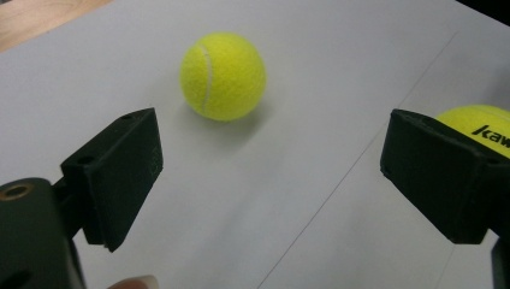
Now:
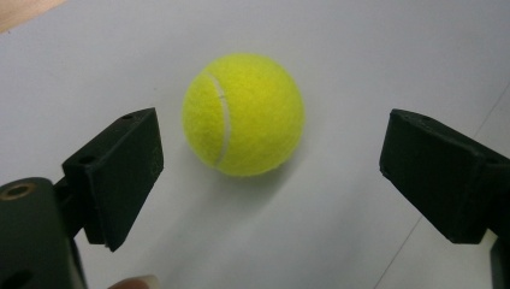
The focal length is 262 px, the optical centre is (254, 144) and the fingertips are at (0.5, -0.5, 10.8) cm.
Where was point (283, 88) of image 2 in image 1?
[253, 57]
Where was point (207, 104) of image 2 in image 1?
[197, 60]
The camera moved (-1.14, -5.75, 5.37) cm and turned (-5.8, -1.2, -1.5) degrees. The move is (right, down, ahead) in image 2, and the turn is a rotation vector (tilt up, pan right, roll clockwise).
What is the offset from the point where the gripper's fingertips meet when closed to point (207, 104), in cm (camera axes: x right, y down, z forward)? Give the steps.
Same point in image 1: (197, 60)
Lens distortion: small
Corrected for the turn = (197, 60) rotated by (5.8, 1.2, 1.5) degrees = (203, 29)
Parallax in y = 29 - 104 = -75 px
Pixels from centre = 29 - 144 = -115 px
Depth = (focal length · move down - pixels from centre · move ahead) / parallax = (262 · (-5.75) - (-115) · 5.37) / (-75) = (-1506.5 - (-617.55)) / (-75) = -888.95 / (-75) = 11.9 cm
Right of the camera = (x - centre x) · depth / focal length = (207 - 254) · 11.9 / 262 = -2.1 cm
Down from the camera = (y - centre y) · depth / focal length = (104 - 144) · 11.9 / 262 = -1.8 cm
Offset = (right, down, depth) - fingertips = (-2.1, -1.8, 11.9) - (0.5, -0.5, 10.8) = (-2.6, -1.3, 1.1) cm
Between the fingers? maybe
